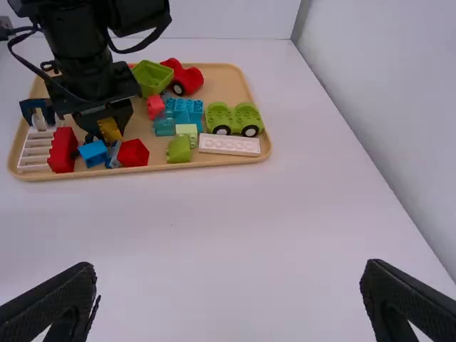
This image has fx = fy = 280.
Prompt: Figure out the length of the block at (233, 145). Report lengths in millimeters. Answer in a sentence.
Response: The longest visible dimension of the block at (233, 145) is 94 millimeters.

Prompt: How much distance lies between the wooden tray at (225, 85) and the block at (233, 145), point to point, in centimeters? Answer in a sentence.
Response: A string stretched from the wooden tray at (225, 85) to the block at (233, 145) would measure 17.6 centimeters.

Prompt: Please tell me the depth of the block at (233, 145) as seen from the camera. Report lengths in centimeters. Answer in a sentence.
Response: Relative to the camera, the block at (233, 145) sits at a depth of 43.8 centimeters.

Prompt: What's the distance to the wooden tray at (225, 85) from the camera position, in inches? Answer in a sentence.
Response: The estimated depth of the wooden tray at (225, 85) from the camera is 21.8 inches.

